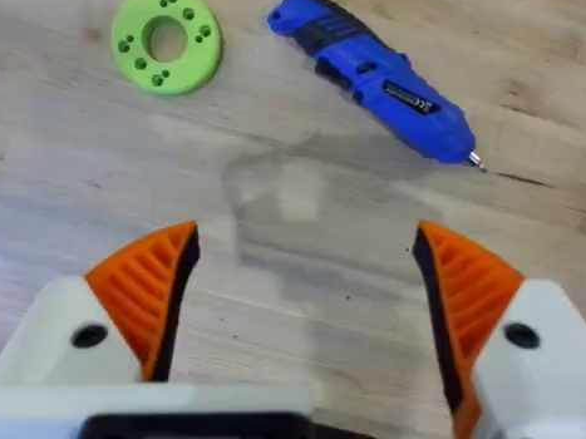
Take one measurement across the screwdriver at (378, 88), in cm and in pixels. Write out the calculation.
Actual size ≈ 5.7 cm
Edge pixels: (363, 108), (405, 56)
Size in the image = √((405 - 363)² + (108 - 56)²) = 67 px
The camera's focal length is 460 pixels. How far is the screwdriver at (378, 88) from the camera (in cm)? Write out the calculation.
Depth = focal length · actual size / size in the image = 460 · 5.7 / 67 = 39.1 cm
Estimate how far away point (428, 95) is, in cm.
39.2
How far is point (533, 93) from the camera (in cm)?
43.7
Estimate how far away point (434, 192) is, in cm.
43.9
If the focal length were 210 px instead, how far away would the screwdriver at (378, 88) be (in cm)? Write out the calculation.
Depth = focal length · actual size / size in the image = 210 · 5.7 / 67 = 17.9 cm
